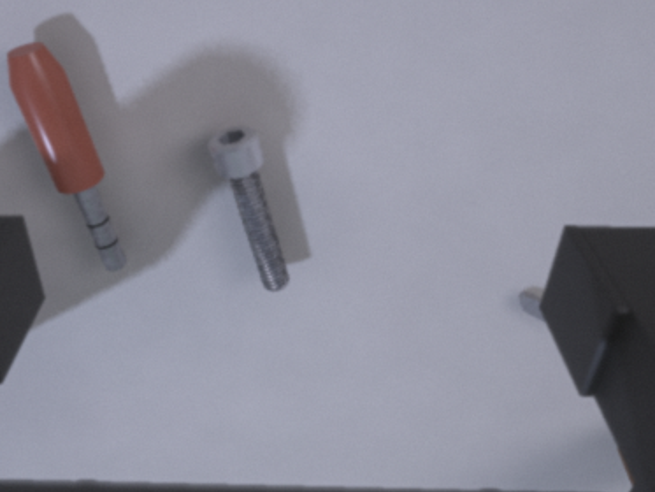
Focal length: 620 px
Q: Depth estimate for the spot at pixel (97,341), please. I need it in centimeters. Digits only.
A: 20.4
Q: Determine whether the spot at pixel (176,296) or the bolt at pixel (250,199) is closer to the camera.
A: bolt at pixel (250,199)
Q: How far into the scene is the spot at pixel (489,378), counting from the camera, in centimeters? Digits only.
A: 21.2
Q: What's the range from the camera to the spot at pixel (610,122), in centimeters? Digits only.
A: 15.0
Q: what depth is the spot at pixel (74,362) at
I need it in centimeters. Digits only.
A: 21.1
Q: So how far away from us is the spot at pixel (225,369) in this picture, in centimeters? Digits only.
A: 21.2
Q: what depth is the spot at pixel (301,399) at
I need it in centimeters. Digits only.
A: 22.1
